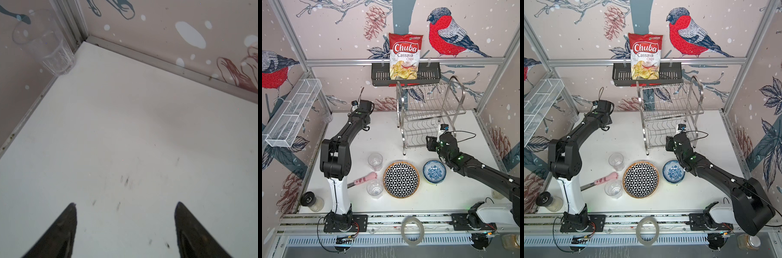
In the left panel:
Camera-to-table at pixel (141, 134) range? A rough figure will do. Use a full sentence.
From where the picture was taken, the table at pixel (141, 134) is about 264 mm away.
How much distance separates the camera from the surface at (134, 117)? A rough figure will do. Use a full sentence.
From the lens, the surface at (134, 117) is about 275 mm away.
depth from camera for the surface at (222, 117)
A rough figure will do. Use a full sentence.
From the look of it, the surface at (222, 117) is 259 mm from the camera.
Distance of the surface at (235, 122) from the lens? A rough figure will do. Use a full sentence.
The camera sees the surface at (235, 122) at a depth of 255 mm.
Distance of the surface at (243, 95) from the lens? A rough figure will do. Tell me briefly.
The surface at (243, 95) sits 284 mm from the camera.
Camera-to-surface at (133, 111) range? A rough figure will do. Use a full sentence.
The range from the camera to the surface at (133, 111) is 278 mm.
What is the direct line distance between the surface at (235, 122) and the table at pixel (141, 134)? A rough figure will do. Use a full sentence.
Between the surface at (235, 122) and the table at pixel (141, 134), the distance is 161 mm.
what depth is the surface at (95, 153) at
A rough figure will do. Use a full sentence.
From where the picture was taken, the surface at (95, 153) is about 260 mm away.
